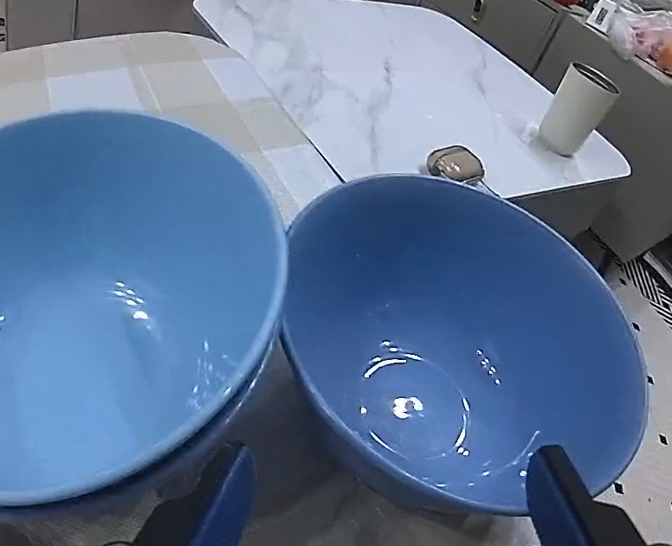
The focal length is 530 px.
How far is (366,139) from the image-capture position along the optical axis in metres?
0.836

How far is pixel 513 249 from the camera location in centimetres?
35.5

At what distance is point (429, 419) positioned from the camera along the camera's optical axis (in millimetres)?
331

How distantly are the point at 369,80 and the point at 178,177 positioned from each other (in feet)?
2.610

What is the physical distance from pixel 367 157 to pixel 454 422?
0.542 metres

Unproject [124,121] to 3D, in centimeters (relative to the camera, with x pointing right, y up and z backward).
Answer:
(-11.9, 8.6, -27.5)

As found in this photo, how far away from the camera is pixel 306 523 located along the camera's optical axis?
11.06 inches

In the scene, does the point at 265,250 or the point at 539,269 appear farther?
the point at 539,269

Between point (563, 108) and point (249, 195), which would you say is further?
point (563, 108)

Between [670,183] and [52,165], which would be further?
[670,183]

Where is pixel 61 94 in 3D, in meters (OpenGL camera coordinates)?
(-0.290, 0.190, -0.486)

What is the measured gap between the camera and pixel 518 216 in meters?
0.349

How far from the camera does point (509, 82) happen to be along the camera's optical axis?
1229 millimetres

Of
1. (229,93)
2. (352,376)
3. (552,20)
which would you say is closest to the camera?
(352,376)

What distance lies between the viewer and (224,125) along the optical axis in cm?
51.8

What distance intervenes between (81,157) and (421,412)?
0.261 metres

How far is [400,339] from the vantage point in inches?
14.39

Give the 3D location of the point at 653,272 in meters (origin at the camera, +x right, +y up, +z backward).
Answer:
(1.065, 0.018, -1.573)

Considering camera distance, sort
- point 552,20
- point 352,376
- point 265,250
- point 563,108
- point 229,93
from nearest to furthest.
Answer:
point 265,250 < point 352,376 < point 229,93 < point 563,108 < point 552,20

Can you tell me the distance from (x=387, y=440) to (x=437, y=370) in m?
0.068

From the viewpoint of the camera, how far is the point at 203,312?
0.277 meters

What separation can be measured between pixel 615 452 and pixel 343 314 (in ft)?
0.611

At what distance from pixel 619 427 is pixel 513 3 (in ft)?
5.279
